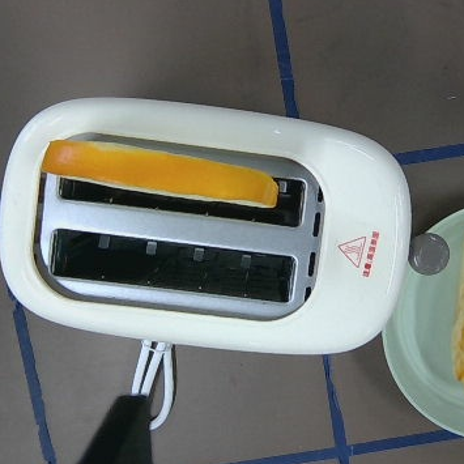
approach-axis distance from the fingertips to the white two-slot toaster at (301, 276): 6.7 in
